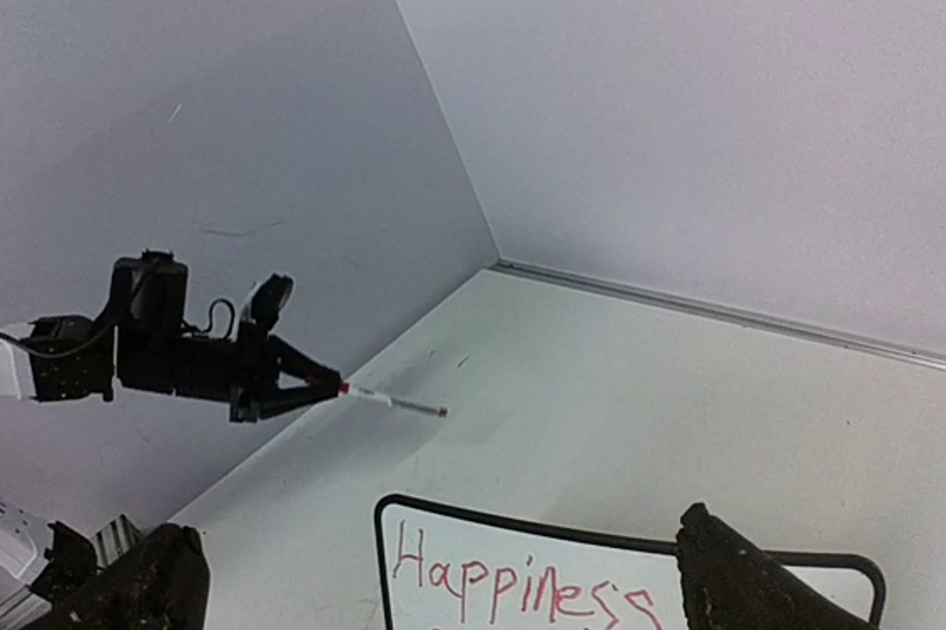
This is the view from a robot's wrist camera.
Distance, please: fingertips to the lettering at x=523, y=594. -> 23.2 centimetres
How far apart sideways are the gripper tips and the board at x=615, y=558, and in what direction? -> 8.6 centimetres right
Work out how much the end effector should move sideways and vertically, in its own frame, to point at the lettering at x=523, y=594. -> 4.6 centimetres right; 19.8 centimetres down
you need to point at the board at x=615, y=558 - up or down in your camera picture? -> down
